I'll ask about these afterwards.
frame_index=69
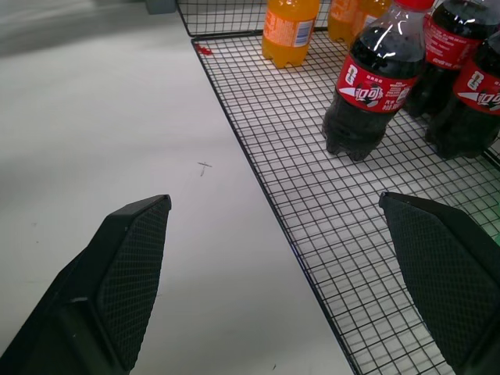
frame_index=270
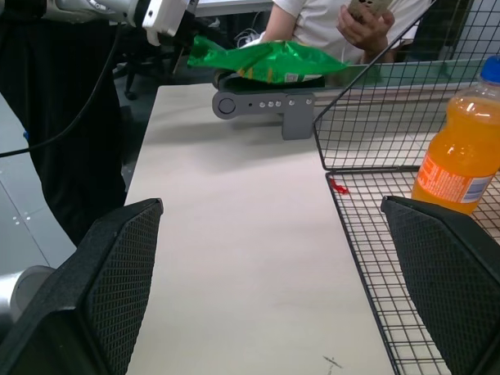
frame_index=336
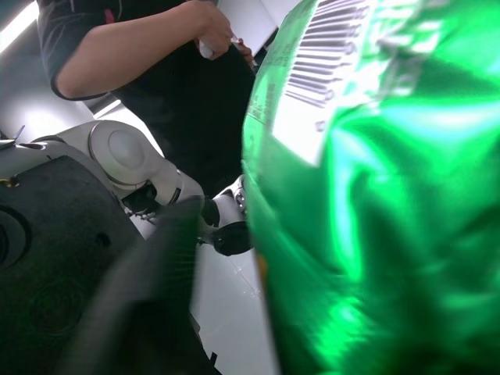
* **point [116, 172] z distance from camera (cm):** 31.2
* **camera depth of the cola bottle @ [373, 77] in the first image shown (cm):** 24.3
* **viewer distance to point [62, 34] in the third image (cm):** 56.7
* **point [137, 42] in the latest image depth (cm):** 56.8
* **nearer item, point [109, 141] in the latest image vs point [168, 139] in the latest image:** point [109, 141] in the latest image
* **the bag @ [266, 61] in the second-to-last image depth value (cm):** 40.1
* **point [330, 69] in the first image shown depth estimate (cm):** 41.0
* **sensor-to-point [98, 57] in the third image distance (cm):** 56.1
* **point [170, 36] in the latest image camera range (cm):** 58.4
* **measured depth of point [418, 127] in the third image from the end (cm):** 35.4
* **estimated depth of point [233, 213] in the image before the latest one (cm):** 34.1
